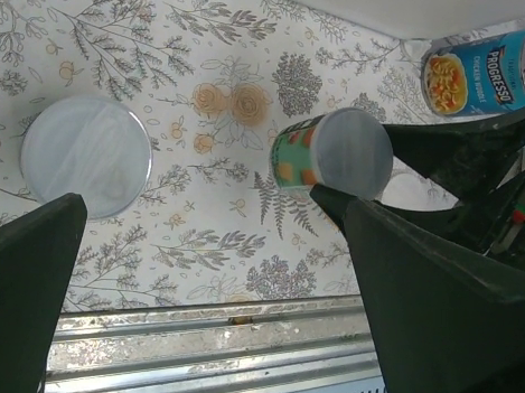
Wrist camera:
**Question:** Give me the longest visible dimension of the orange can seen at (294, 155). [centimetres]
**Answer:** 8.8

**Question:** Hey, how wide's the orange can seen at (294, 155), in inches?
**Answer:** 2.0

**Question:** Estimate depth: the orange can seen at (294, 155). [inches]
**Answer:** 12.2

